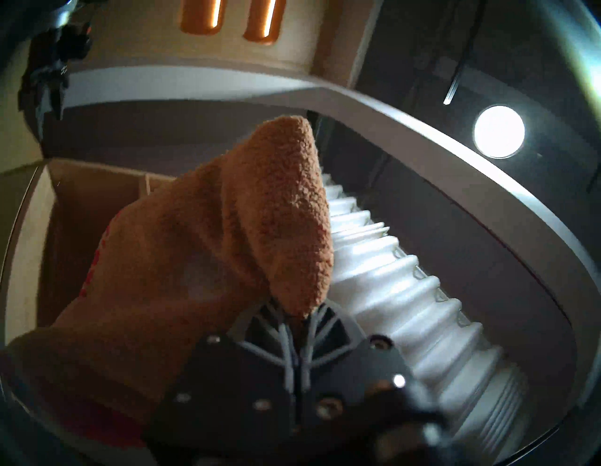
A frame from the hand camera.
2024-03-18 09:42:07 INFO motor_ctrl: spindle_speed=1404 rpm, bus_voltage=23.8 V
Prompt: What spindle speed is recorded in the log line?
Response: 1404 rpm

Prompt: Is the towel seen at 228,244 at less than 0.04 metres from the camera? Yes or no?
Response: No

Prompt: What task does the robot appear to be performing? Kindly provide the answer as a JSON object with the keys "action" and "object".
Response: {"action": "grasping and holding", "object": "brown cloth"}

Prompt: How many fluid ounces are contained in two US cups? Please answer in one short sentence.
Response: Two US cups contain 16 US fluid ounces.

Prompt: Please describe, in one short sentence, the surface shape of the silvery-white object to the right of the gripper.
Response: It has a ridged, corrugated surface with repeated parallel folds.

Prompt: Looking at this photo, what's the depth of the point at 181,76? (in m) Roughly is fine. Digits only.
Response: 1.2

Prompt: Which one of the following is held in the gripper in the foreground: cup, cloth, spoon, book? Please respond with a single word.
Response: Cloth

